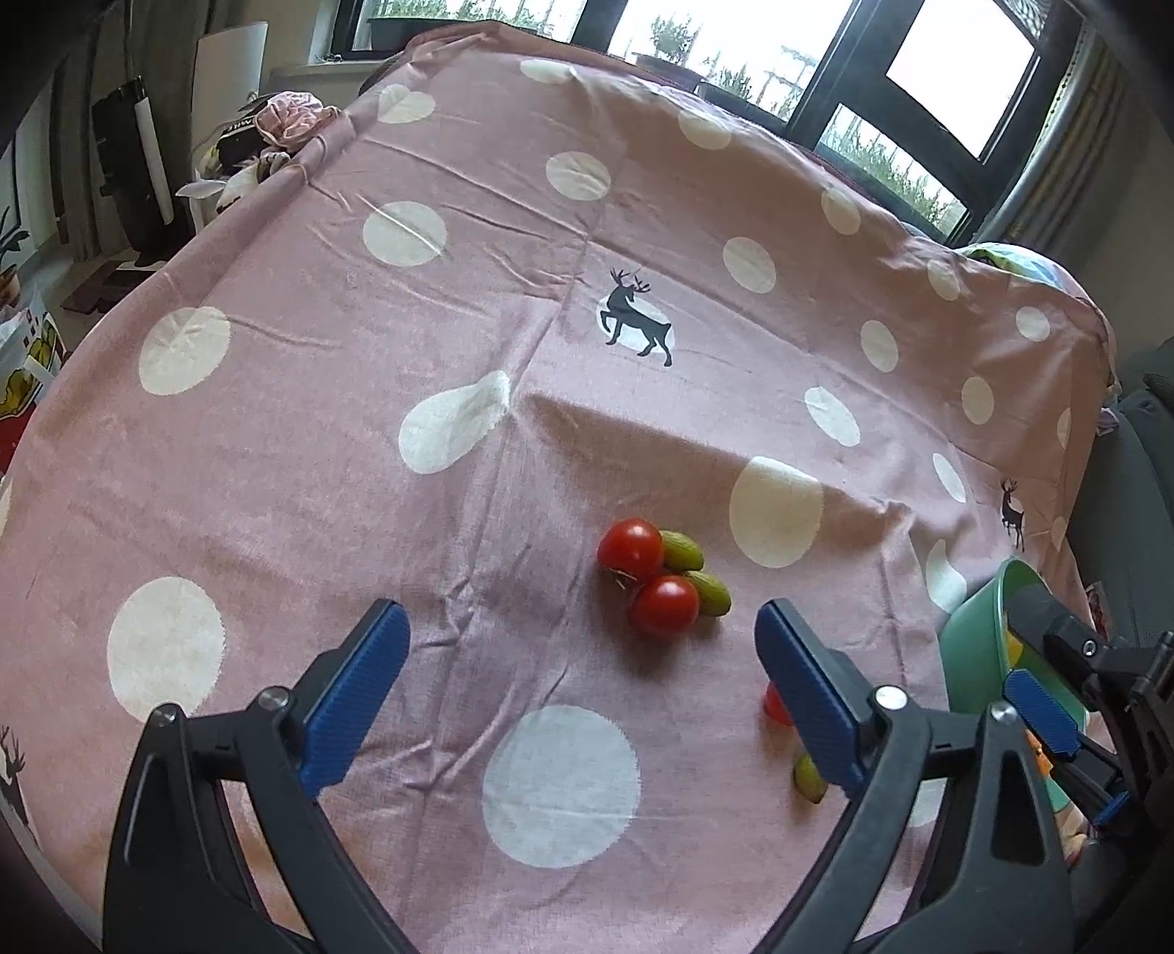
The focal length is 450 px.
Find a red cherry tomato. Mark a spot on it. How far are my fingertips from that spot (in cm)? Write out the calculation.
Where the fingertips would meet: pixel (587, 597), depth: about 13.1 cm
Red cherry tomato: pixel (662, 610), depth: about 18.7 cm
Ahead = object depth - fingertip depth = 18.7 - 13.1 = 5.6 cm
Right of the fingertips: about 3.2 cm
Down from the fingertips: about 2.1 cm
Distance = sqrt(ahead^2 + right^2 + down^2) = sqrt(5.6^2 + 3.2^2 + 2.1^2) = 6.8 cm
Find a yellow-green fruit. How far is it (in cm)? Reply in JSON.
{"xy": [715, 597], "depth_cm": 20.5}
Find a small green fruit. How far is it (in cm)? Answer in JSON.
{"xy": [682, 551], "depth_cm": 21.3}
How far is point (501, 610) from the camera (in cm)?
16.7
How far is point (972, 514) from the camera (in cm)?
36.9
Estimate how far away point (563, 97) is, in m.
0.361
